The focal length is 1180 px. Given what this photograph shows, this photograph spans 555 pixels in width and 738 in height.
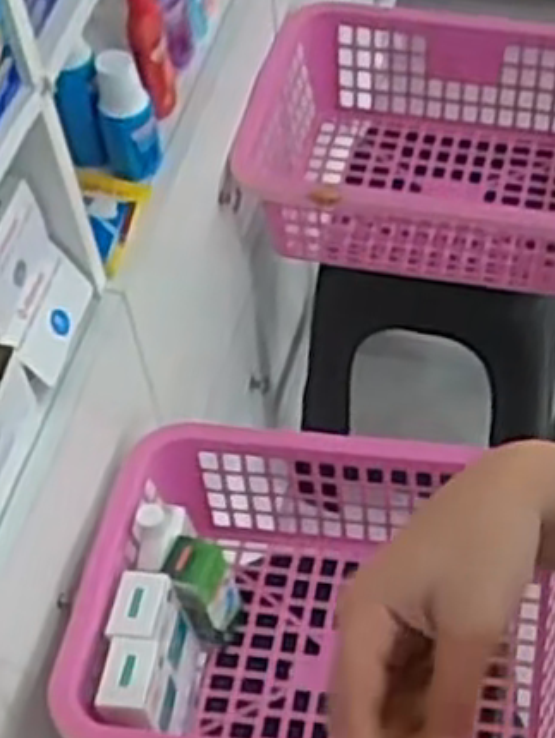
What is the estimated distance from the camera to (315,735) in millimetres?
1007

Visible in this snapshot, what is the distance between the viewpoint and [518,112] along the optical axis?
56.39 inches

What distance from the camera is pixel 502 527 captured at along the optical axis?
43.6cm

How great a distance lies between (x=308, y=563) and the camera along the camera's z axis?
111.9 cm

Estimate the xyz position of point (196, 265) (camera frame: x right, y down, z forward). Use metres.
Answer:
(-0.119, -0.153, 1.817)

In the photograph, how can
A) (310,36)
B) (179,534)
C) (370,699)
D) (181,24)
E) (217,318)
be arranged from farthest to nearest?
(217,318), (310,36), (181,24), (179,534), (370,699)

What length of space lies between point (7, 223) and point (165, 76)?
310 millimetres

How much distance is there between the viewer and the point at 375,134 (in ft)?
4.89

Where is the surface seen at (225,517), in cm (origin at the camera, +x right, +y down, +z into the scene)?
(-5.0, 14.3, 113.7)

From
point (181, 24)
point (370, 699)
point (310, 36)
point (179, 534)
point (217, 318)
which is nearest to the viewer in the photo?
point (370, 699)

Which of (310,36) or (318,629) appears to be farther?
(310,36)

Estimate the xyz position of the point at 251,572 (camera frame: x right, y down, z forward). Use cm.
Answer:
(-2.5, 19.4, 111.8)

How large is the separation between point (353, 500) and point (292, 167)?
524 millimetres

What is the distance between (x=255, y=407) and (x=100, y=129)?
52.4 centimetres

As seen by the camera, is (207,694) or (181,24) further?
(181,24)

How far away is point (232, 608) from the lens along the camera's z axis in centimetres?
105.3

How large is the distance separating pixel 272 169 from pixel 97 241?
48.0 cm

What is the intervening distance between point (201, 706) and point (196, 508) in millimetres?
186

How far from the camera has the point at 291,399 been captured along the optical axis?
1.68 m

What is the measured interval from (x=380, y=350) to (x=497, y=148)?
0.41m

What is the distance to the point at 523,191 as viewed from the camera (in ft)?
4.67

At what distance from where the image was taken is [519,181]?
1429mm
